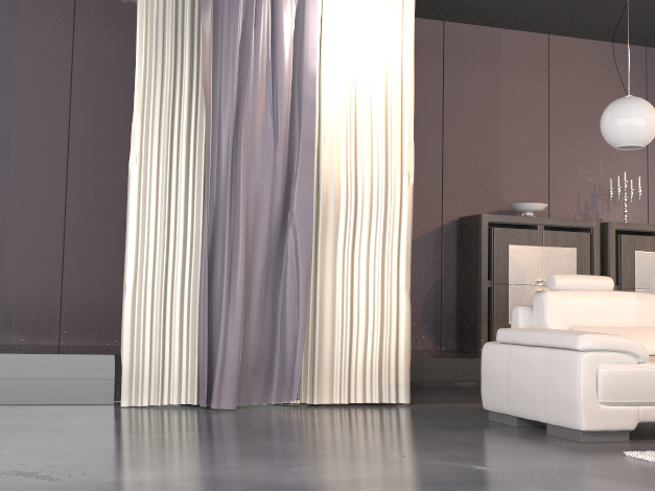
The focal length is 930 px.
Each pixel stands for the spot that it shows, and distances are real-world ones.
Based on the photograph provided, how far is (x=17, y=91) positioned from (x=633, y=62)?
17.4 ft

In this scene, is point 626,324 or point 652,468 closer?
point 652,468

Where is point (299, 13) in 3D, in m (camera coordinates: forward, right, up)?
(5.86, -0.18, 1.48)

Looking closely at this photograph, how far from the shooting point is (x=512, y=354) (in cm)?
519

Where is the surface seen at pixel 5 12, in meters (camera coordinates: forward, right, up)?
(6.41, -2.29, 1.67)

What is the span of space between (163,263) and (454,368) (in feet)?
7.13

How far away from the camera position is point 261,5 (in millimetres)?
5696

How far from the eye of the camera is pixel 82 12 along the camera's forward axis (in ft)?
21.7

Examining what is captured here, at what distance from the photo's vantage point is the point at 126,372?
5.45 metres

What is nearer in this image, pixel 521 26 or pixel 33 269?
pixel 33 269

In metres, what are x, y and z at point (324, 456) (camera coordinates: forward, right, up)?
(3.94, -0.02, -0.89)

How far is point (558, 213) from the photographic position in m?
7.99

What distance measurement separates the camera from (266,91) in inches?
225

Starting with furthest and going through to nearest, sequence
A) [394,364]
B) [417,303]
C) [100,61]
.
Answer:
[417,303] > [100,61] > [394,364]

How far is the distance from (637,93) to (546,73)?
36.6 inches

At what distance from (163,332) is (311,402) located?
1060mm

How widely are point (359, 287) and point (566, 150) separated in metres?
2.92

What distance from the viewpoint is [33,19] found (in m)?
6.48

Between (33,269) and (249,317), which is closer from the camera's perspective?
(249,317)

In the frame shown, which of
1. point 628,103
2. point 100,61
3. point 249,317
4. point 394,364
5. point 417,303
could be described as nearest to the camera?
point 628,103

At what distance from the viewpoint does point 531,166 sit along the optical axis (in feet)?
26.0

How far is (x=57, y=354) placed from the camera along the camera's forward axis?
5459 mm

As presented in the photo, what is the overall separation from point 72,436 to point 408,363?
2561 mm
